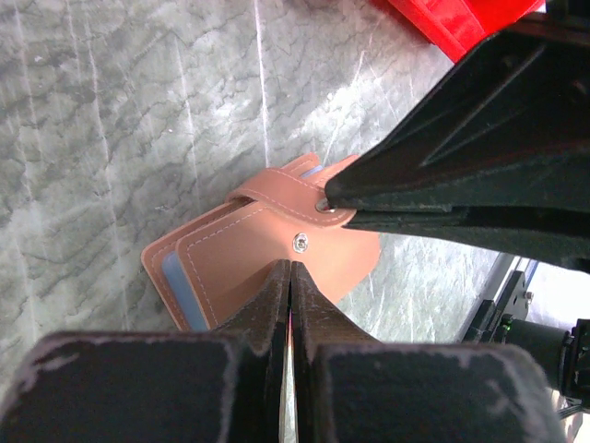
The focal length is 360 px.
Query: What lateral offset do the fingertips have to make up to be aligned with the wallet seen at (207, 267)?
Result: left 0.031 m
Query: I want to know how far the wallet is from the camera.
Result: about 0.126 m
